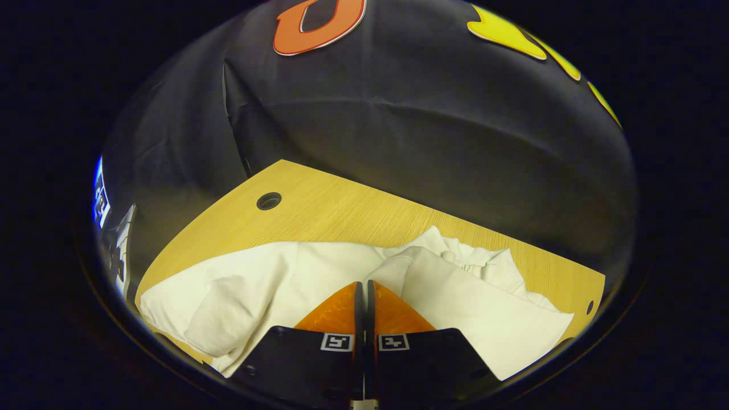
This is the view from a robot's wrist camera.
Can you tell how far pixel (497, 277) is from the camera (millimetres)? 187 millimetres
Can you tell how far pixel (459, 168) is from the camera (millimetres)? 253 millimetres
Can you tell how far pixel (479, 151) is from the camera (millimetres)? 215 millimetres
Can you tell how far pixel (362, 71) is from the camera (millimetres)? 218 millimetres
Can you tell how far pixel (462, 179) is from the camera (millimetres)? 260 millimetres
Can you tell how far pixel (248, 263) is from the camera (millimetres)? 222 millimetres
